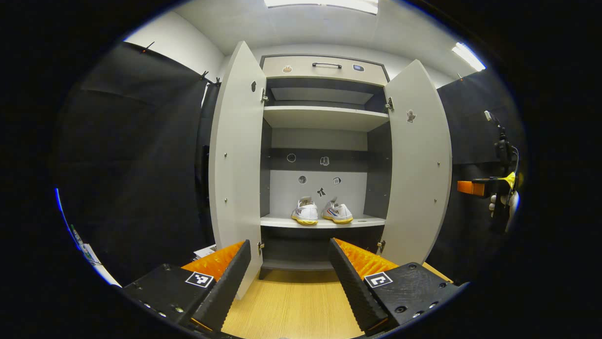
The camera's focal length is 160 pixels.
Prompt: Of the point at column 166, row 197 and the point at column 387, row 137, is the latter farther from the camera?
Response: no

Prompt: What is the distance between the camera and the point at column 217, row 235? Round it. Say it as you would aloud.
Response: twenty-two centimetres

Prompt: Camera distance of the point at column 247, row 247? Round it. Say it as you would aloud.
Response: thirteen centimetres

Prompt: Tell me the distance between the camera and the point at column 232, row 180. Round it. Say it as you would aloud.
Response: twenty-eight centimetres

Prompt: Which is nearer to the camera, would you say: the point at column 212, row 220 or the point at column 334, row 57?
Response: the point at column 212, row 220

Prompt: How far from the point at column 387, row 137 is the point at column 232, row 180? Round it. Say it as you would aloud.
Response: fifty-three centimetres

